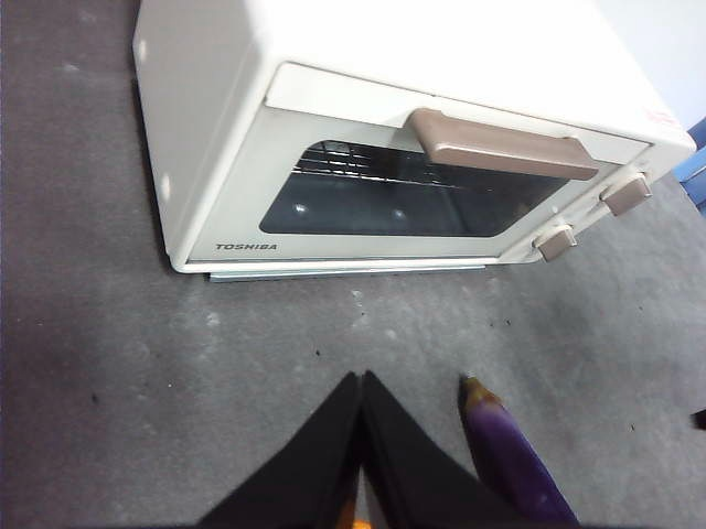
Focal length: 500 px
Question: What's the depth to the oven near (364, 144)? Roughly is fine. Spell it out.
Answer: Twenty-seven centimetres

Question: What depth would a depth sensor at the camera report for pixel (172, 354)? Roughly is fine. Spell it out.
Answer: Thirty-two centimetres

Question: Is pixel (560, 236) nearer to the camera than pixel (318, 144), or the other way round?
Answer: Pixel (318, 144)

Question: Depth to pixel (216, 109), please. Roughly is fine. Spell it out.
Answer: Twenty-four centimetres

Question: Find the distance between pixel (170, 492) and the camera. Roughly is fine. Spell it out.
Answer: Twenty-eight centimetres

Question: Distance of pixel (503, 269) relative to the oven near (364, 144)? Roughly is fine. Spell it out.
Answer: Thirty-two centimetres

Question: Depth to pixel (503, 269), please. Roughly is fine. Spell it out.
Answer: Fifty-four centimetres

